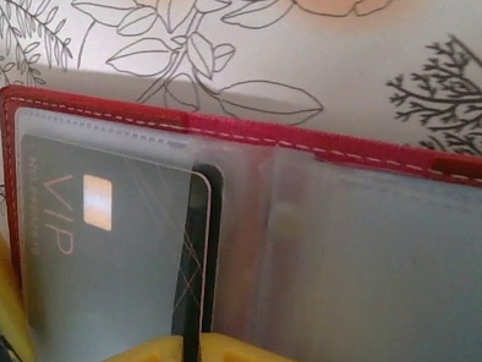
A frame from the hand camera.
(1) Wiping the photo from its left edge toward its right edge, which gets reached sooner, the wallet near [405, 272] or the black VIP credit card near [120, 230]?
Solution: The black VIP credit card
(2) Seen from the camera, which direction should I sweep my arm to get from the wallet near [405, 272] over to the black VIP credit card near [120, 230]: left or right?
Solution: Left
